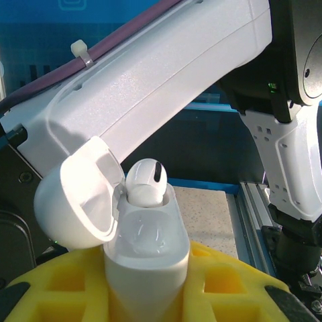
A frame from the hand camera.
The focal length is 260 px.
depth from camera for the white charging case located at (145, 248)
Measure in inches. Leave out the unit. 2.4
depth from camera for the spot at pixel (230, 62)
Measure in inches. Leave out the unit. 7.1
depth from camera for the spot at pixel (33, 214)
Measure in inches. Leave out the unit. 4.8
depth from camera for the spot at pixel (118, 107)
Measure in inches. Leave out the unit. 5.6
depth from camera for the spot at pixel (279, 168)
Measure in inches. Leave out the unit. 12.4
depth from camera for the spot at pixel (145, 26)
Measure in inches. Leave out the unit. 6.1
